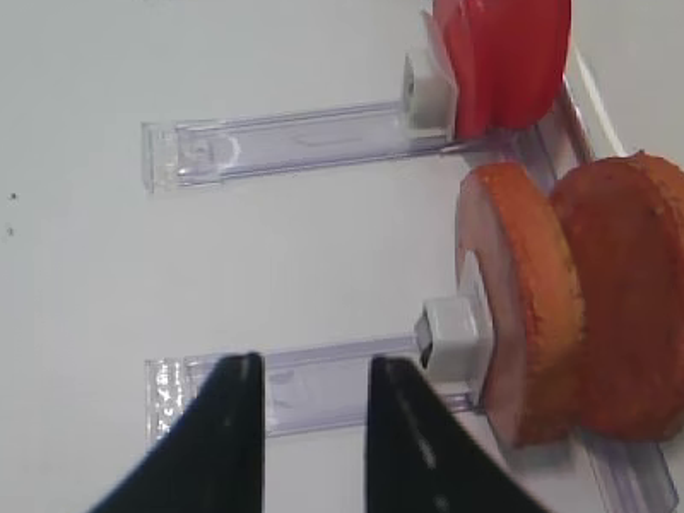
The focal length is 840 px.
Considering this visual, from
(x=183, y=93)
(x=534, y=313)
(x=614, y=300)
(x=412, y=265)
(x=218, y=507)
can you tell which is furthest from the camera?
(x=183, y=93)

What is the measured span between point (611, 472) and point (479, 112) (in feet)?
0.498

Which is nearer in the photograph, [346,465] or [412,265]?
[346,465]

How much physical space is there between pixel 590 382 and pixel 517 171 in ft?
0.259

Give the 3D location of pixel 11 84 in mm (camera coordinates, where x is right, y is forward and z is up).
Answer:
(-172, 427, 89)

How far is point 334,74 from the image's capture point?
0.427 meters

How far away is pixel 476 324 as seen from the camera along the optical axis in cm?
30.2

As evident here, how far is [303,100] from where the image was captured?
419mm

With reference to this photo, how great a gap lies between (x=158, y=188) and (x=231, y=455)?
1.037 ft

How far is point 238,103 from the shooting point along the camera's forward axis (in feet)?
1.371

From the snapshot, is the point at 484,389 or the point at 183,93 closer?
the point at 484,389

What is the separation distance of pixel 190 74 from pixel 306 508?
22.8 centimetres

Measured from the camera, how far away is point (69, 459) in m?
0.326

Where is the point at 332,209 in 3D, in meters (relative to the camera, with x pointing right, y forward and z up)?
(-0.004, 0.385, 0.022)

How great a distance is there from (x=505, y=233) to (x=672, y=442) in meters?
0.126

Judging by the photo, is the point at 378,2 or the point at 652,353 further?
the point at 378,2

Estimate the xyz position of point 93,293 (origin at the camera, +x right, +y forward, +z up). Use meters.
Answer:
(-0.108, 0.363, -0.016)

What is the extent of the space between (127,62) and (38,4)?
0.074 meters

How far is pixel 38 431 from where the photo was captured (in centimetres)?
33.2

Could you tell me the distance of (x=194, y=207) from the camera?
0.386 m

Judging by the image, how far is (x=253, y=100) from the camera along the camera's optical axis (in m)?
0.419

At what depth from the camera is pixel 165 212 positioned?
15.14 inches

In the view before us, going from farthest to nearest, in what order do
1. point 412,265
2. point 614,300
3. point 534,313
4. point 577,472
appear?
point 412,265, point 577,472, point 614,300, point 534,313
